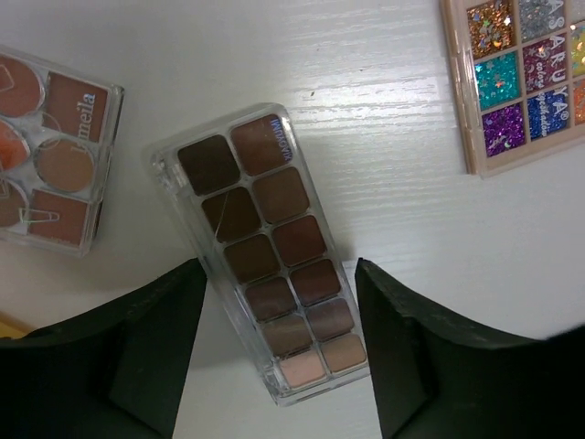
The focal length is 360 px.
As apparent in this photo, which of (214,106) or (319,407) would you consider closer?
(214,106)

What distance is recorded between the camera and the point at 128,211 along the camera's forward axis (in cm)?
13.8

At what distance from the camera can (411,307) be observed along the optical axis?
0.298 feet

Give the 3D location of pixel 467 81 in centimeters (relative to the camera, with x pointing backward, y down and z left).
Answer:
(-13.7, -5.3, -6.6)

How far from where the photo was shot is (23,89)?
0.12m

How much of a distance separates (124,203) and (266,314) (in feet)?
0.25

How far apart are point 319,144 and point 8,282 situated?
135mm

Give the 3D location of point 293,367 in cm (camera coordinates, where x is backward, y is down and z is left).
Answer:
(-17.2, 7.1, 0.1)

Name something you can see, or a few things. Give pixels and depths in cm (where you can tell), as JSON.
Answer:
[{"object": "glitter palette", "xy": [523, 77], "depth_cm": 13.8}, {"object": "clear peach-pan palette", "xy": [47, 151]}]

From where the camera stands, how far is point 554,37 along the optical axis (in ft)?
0.44

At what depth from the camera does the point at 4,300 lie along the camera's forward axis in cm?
14.4

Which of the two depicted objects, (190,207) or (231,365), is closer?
(190,207)

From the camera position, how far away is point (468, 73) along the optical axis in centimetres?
13.6

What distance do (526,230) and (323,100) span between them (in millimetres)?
115

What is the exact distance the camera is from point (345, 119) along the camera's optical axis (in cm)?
13.7

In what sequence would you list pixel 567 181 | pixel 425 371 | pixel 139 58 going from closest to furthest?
pixel 425 371, pixel 139 58, pixel 567 181

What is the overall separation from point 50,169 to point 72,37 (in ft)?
0.15

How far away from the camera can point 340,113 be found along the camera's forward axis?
0.14m
